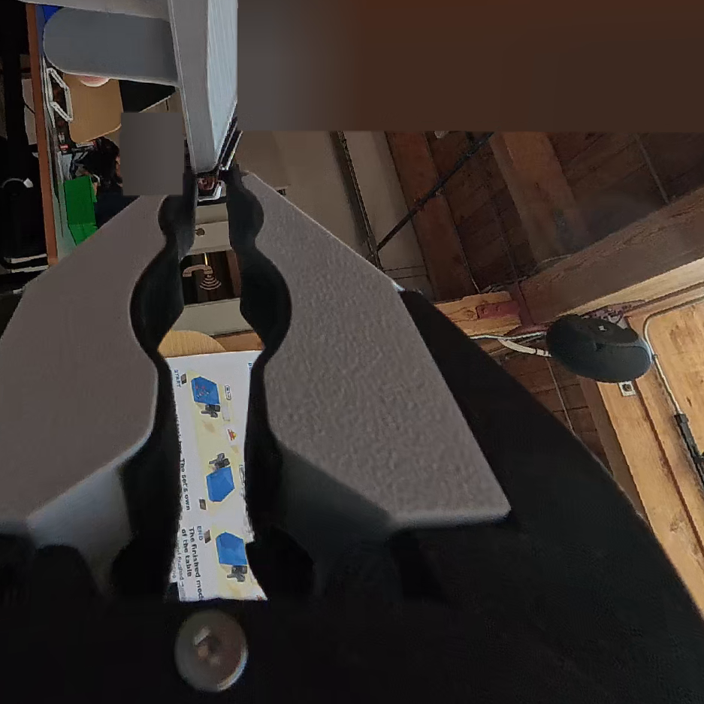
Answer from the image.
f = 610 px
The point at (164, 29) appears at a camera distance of 0.156 m.
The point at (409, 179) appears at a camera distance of 4.869 m.
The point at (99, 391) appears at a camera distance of 0.076 m.
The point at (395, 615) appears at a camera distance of 0.060 m.
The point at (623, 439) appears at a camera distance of 3.413 m.
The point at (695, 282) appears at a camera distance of 2.959 m.
